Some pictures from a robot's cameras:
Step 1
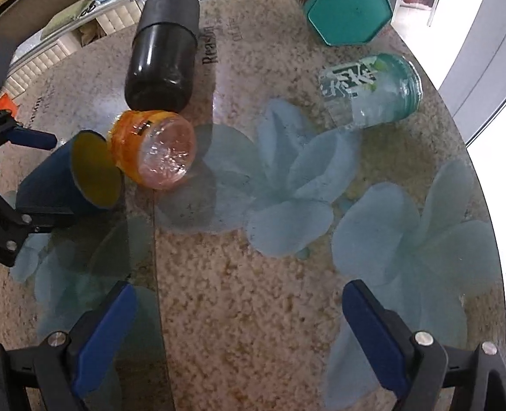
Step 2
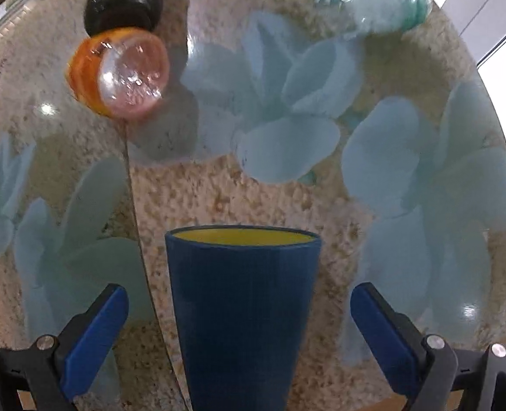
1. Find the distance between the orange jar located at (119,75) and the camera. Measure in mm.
134 mm or so.
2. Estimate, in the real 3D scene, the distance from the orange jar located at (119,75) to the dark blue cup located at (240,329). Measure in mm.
Estimated: 155 mm.
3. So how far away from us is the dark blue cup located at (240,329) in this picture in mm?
99 mm from the camera.
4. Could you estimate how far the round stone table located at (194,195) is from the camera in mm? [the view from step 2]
It's about 177 mm away.
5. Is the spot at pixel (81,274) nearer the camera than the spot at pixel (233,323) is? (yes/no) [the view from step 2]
No.
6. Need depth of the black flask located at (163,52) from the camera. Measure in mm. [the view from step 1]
It's about 213 mm away.
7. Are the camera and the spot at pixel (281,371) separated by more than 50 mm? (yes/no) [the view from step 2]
Yes.
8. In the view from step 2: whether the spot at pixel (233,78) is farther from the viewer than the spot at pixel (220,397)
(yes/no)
Yes.
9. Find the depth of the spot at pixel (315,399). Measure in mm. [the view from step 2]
Roughly 157 mm from the viewpoint.
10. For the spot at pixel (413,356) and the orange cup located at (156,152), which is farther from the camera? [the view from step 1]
The orange cup located at (156,152) is farther.
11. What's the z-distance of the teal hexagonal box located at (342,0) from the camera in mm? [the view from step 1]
Depth: 208 mm.
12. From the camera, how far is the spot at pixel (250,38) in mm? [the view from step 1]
Close to 290 mm.
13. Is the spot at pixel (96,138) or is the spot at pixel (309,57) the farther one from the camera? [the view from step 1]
The spot at pixel (309,57) is deeper.
